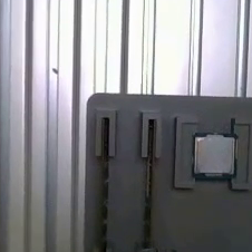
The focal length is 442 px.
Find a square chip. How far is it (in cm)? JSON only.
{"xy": [213, 155], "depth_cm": 35.4}
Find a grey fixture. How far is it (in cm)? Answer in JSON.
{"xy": [241, 221], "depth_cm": 37.0}
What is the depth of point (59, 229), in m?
0.38
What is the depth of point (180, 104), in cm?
36.2
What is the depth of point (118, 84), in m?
0.37
